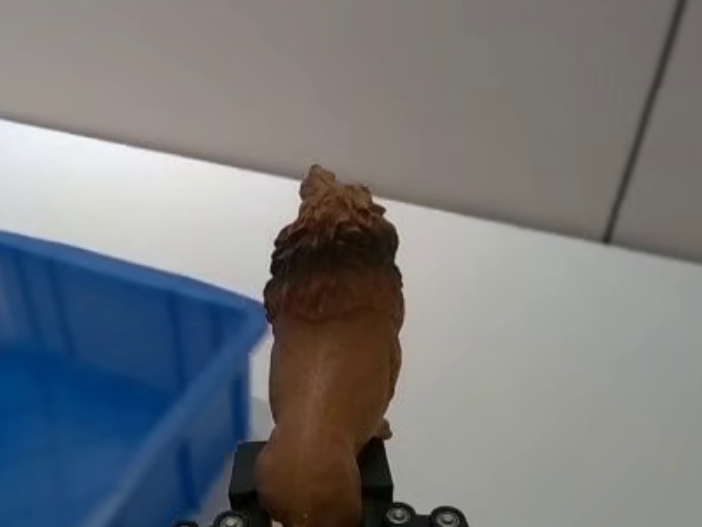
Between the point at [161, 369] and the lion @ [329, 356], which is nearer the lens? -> the lion @ [329, 356]
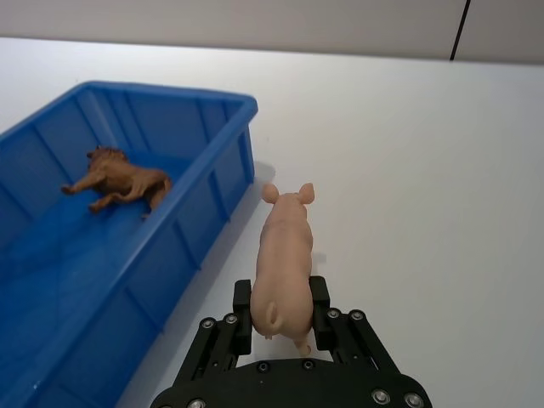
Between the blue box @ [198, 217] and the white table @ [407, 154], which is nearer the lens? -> the blue box
